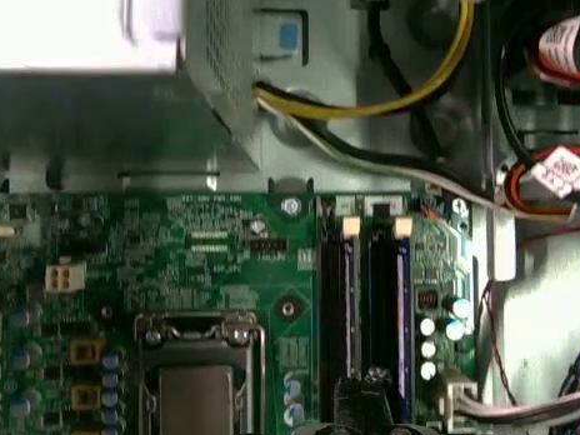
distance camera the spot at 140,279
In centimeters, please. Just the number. 21
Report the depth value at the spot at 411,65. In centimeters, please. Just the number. 22
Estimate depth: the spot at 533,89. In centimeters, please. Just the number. 22
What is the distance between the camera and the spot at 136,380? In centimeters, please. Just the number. 21
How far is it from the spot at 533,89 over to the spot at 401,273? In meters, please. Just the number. 0.11
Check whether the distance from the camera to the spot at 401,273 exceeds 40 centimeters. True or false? False.
